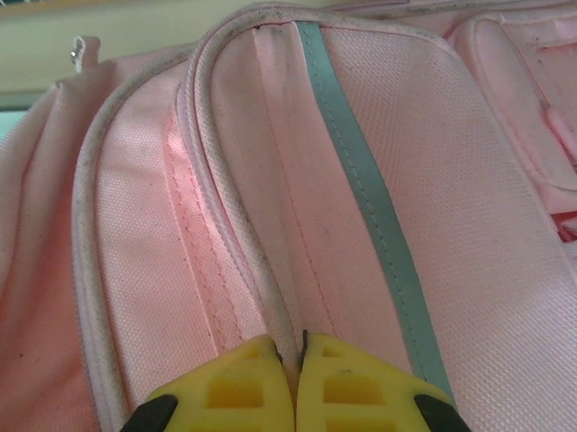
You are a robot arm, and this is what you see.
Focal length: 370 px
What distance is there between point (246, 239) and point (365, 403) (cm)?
4.6 cm
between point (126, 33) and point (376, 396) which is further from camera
Point (126, 33)
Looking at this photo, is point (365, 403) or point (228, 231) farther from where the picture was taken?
Point (228, 231)
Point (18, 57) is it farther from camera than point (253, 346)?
Yep
